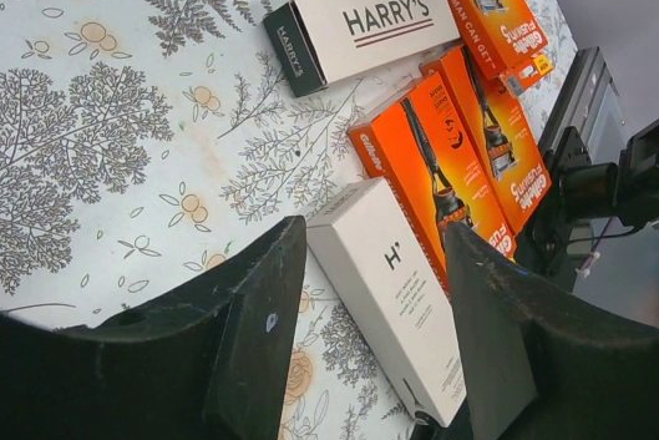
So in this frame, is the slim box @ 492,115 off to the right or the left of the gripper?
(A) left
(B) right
(B) right

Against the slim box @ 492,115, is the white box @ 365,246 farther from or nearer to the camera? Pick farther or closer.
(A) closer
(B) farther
(A) closer

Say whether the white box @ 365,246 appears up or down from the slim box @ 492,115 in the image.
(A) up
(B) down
(B) down

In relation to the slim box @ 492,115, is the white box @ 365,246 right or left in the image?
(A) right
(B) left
(B) left

